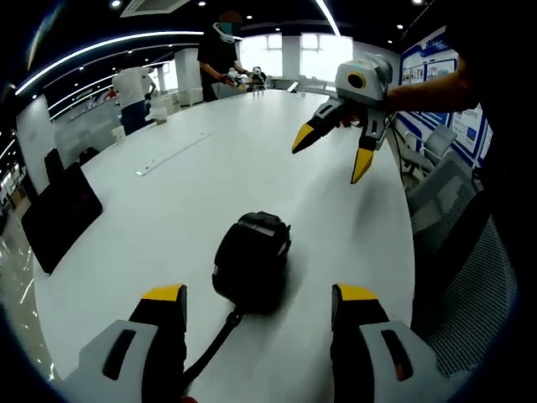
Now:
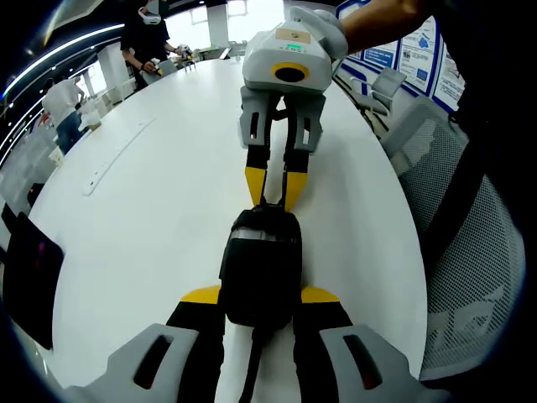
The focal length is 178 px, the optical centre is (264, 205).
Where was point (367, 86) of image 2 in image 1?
[421, 144]
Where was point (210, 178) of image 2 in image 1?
[248, 192]
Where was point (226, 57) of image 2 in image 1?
[293, 91]
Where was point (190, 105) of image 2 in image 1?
[250, 129]
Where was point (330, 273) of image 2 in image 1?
[316, 291]
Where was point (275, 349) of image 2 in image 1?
[244, 335]
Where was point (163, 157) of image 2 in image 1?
[215, 166]
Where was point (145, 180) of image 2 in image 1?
[195, 179]
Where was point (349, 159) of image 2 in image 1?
[371, 204]
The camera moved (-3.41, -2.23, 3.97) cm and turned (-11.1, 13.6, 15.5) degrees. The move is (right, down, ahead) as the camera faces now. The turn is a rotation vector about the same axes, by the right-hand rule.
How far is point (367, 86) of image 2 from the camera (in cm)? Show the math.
In image 1: (421, 144)
Lens distortion: too large to triangulate
Estimated depth ≈ 215.2 cm
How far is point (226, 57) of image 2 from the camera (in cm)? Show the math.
In image 1: (293, 91)
Lens distortion: too large to triangulate
Estimated depth ≈ 126.8 cm
